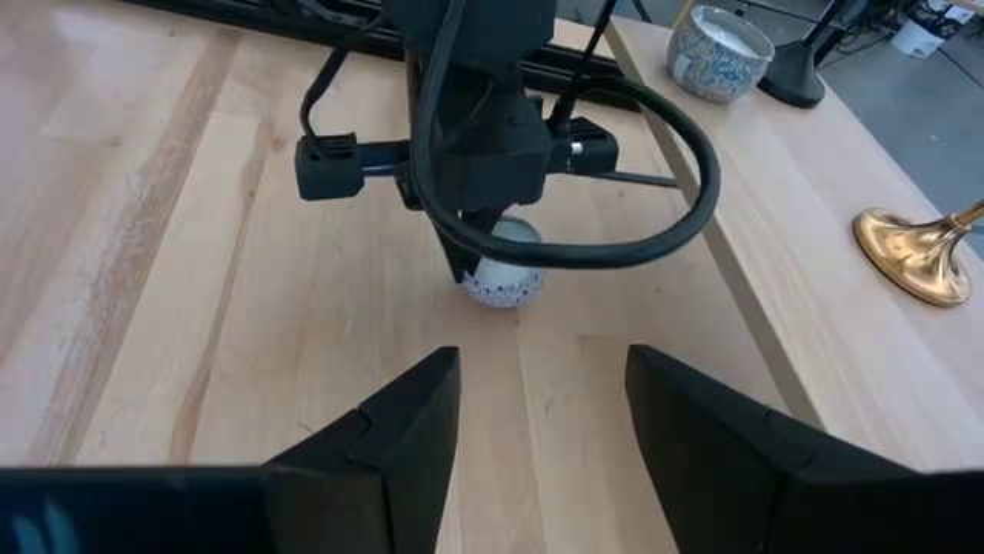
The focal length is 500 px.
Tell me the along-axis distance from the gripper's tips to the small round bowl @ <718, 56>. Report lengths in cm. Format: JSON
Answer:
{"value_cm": 22.8}
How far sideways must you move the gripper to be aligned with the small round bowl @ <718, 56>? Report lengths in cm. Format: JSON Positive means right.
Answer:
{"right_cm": 12.3}
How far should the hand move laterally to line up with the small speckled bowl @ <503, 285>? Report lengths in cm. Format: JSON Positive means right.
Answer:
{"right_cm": -0.5}
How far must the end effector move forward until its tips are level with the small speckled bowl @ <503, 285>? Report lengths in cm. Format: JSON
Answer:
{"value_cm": 21.0}
